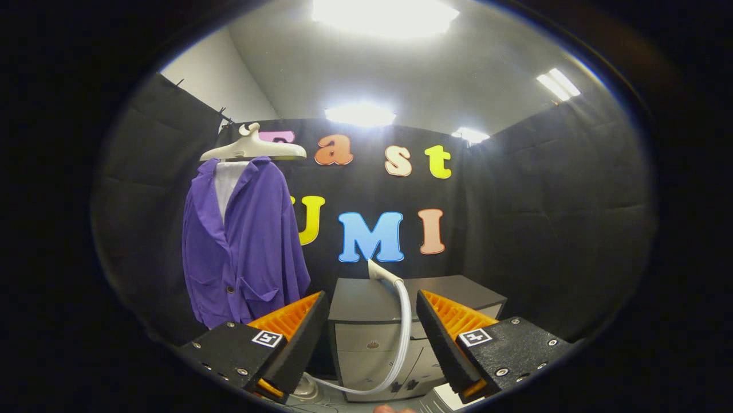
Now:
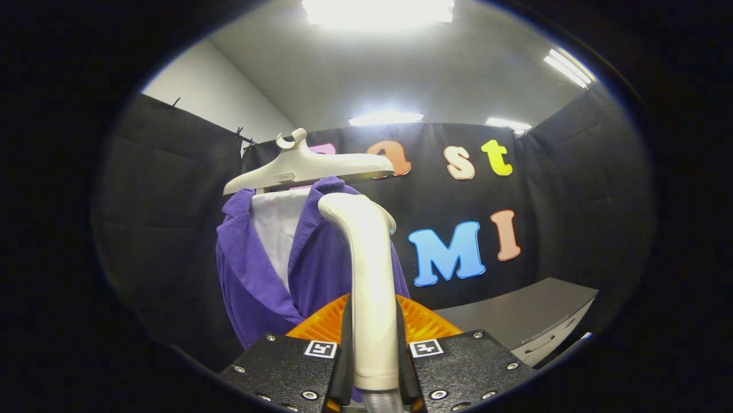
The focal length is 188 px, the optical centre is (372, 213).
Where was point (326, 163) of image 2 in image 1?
[266, 147]
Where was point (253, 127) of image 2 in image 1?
[236, 107]
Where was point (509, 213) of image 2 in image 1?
[438, 212]
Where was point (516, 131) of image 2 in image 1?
[467, 140]
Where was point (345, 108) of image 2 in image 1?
[323, 100]
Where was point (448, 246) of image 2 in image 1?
[371, 231]
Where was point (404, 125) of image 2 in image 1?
[357, 123]
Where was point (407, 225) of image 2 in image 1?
[339, 206]
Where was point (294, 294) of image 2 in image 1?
[226, 227]
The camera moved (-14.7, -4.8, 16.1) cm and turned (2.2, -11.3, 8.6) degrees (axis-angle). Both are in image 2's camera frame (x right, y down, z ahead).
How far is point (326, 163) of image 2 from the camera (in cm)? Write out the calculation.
Match in image 1: (266, 147)
Lens distortion: too large to triangulate
Depth by eye ~ 32.8 cm
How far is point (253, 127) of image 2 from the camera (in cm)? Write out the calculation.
Match in image 1: (236, 107)
Lens distortion: too large to triangulate
Depth by eye ~ 156.8 cm
